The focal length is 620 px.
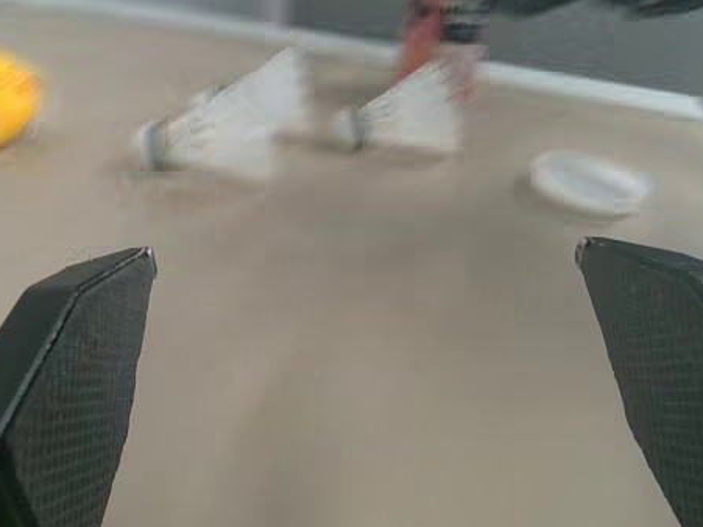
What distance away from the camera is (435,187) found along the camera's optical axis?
0.363 metres

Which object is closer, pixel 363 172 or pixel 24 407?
pixel 24 407

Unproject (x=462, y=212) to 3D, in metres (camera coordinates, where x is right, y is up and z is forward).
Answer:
(0.060, 0.028, 0.340)

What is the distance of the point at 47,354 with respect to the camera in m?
0.063

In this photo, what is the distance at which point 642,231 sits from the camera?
351 millimetres

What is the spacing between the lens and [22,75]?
0.315 m

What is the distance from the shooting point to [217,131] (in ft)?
1.065

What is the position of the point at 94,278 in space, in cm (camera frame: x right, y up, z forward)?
(-3.3, -0.2, 7.7)

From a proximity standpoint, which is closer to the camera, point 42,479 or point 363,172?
point 42,479

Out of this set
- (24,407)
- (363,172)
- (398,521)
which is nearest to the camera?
(24,407)

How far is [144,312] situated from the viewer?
0.314ft

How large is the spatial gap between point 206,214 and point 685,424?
9.88 inches

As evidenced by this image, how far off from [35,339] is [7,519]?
0.059 feet

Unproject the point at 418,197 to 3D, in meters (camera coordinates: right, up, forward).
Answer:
(0.037, 0.037, 0.347)

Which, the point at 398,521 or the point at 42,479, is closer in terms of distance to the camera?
the point at 42,479

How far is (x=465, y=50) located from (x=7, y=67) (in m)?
0.307

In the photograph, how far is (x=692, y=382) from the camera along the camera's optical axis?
0.245 feet

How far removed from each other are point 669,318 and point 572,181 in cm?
31.6

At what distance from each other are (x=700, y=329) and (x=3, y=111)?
1.097ft

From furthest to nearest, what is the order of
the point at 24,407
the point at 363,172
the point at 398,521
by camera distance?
1. the point at 363,172
2. the point at 398,521
3. the point at 24,407

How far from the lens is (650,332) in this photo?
8.4cm

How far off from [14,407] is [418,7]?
0.445 meters

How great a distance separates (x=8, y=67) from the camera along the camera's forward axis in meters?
0.307
